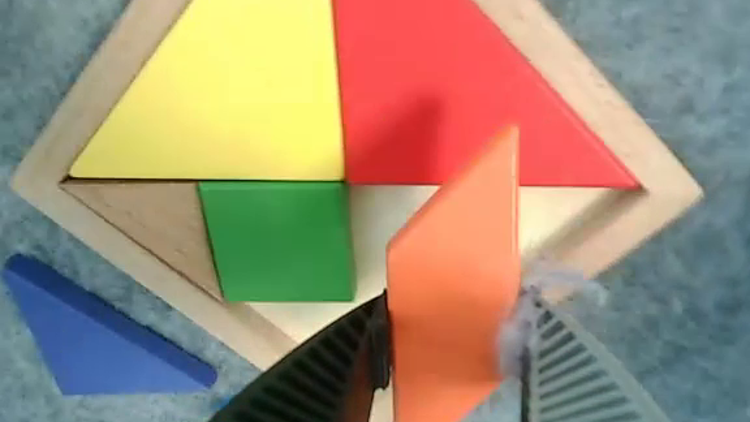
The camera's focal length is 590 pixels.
Query: Does the green square have a width larger than 6.7 centimeters?
Result: no
Query: Pick the nearer of the orange parallelogram and the green square.
Result: the orange parallelogram
